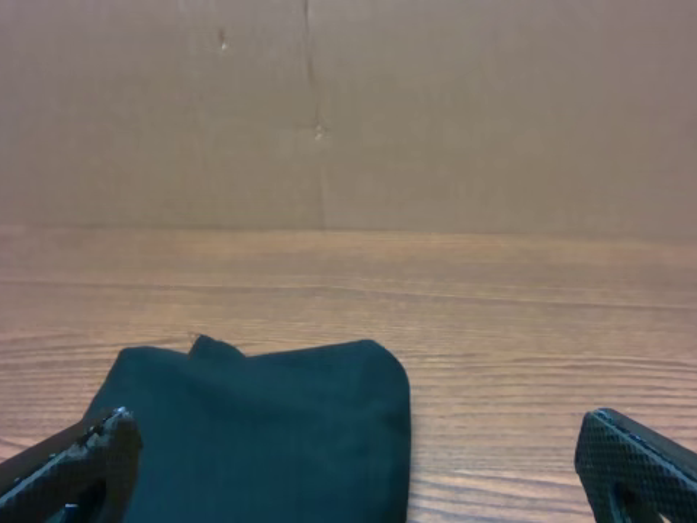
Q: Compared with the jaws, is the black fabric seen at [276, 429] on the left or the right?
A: Left
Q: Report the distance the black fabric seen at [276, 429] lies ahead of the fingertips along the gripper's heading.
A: 4.9 inches
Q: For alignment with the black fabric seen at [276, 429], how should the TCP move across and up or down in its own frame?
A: Left: 1.8 inches; down: 4.7 inches
